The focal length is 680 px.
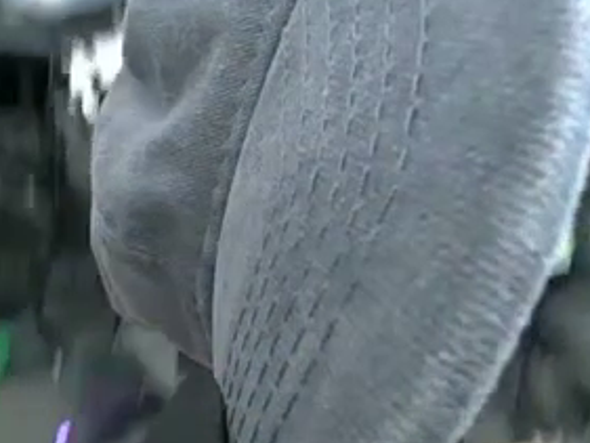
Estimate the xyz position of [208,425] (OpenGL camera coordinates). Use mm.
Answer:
(-11, -25, -82)

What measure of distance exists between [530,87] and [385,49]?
0.02 metres

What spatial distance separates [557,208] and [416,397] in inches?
0.82

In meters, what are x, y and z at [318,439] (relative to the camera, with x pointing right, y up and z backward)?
(0.002, -0.023, -0.072)

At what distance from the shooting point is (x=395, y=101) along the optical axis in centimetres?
7.8

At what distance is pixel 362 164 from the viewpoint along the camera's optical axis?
79mm

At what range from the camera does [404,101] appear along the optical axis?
0.254 ft

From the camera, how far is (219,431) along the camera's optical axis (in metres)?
0.08

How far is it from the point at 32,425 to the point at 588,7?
1.30 m

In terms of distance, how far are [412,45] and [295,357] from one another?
0.120 feet

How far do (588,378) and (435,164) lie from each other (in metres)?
2.77

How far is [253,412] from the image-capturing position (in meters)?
0.08

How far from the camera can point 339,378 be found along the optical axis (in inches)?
2.84

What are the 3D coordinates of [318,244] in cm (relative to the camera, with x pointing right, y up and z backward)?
(0.2, -0.3, -8.1)

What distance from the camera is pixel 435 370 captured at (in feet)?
0.21

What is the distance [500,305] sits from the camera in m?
0.06

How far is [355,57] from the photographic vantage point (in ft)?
0.28

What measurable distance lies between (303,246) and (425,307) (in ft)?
0.07
